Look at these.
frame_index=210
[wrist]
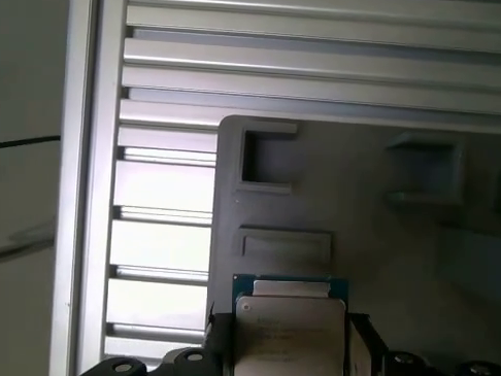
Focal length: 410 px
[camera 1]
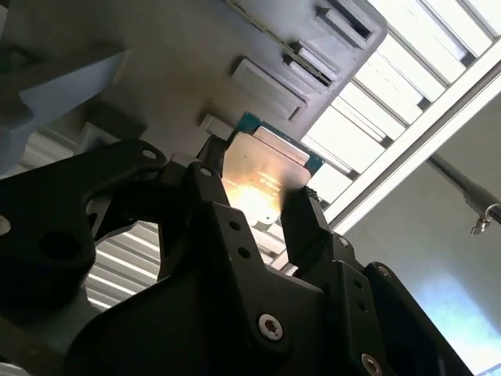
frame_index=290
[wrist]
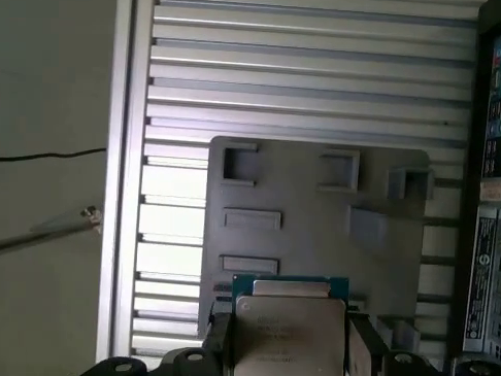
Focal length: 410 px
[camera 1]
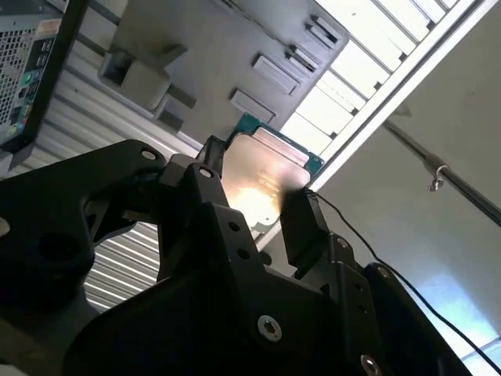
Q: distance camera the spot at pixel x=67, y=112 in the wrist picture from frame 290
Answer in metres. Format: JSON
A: {"value_m": 1.263}
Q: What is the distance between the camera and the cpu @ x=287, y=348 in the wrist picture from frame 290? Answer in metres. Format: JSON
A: {"value_m": 0.154}
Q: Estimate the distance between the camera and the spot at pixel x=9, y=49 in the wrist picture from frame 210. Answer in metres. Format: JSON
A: {"value_m": 1.122}
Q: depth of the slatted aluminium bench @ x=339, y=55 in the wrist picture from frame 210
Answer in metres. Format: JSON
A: {"value_m": 0.268}
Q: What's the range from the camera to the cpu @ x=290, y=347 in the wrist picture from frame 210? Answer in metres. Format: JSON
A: {"value_m": 0.153}
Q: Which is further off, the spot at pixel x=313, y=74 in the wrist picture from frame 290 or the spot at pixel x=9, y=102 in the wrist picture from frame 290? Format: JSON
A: {"value": "spot at pixel x=9, y=102 in the wrist picture from frame 290"}
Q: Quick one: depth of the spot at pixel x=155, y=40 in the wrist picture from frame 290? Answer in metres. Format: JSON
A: {"value_m": 0.419}
